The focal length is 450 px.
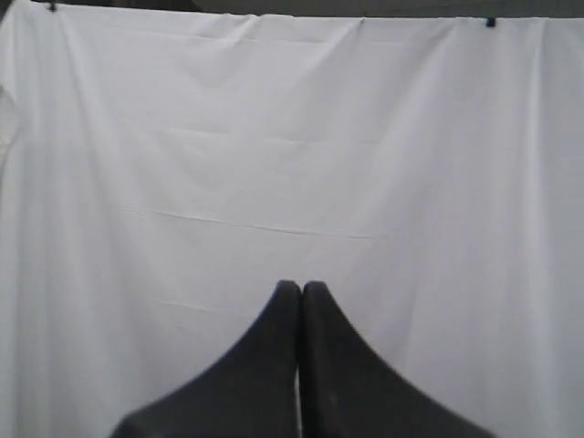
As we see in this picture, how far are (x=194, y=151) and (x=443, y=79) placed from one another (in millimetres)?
503

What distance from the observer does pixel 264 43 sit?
0.87 metres

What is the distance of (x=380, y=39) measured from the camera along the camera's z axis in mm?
813

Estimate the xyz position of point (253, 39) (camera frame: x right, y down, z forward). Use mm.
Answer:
(-73, -311, 875)

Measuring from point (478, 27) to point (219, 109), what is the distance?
0.50 meters

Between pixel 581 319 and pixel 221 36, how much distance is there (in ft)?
2.78

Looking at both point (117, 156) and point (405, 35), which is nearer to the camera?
point (405, 35)

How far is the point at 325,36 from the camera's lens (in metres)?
0.84

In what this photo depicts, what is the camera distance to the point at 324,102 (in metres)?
0.85

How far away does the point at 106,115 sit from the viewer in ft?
3.16

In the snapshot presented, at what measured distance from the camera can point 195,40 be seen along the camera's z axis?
2.951 feet

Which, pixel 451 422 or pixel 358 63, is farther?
pixel 358 63

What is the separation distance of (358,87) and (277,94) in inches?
6.17

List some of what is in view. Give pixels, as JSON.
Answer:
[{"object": "white curtain", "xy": [292, 137]}]

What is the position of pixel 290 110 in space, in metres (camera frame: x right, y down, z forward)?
(0.000, -0.174, 0.876)

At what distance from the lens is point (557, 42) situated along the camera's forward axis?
0.75 metres

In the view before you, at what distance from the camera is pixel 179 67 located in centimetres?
91.8

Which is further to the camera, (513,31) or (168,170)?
(168,170)
